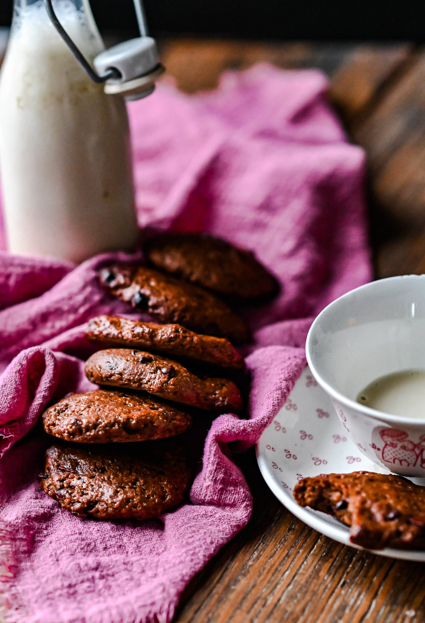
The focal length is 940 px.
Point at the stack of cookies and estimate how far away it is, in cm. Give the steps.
Position in the image: (153, 380)
Edge pixels: (83, 514), (222, 243)
Apparent size = √((222 - 83)² + (514 - 243)²) = 305 px
Real size ≈ 13.4 cm
Distance from the camera = focal length × real size / apparent size = 940 × 13.4 / 305 = 41.3 cm
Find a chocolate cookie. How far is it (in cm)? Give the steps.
Position in the image: (161, 379)
Edge pixels: (88, 359), (241, 400)
Apparent size = √((241 - 88)² + (400 - 359)²) = 158 px
Real size ≈ 6.9 cm
Distance from the camera = focal length × real size / apparent size = 940 × 6.9 / 158 = 41.1 cm
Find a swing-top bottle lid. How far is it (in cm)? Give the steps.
Position in the image: (129, 59)
Edge pixels: (96, 68), (157, 51)
Apparent size = √((157 - 96)² + (68 - 51)²) = 63 px
Real size ≈ 3.1 cm
Distance from the camera = focal length × real size / apparent size = 940 × 3.1 / 63 = 46.3 cm
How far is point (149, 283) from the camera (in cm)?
47.0
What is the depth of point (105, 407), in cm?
39.7
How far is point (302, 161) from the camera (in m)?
0.56
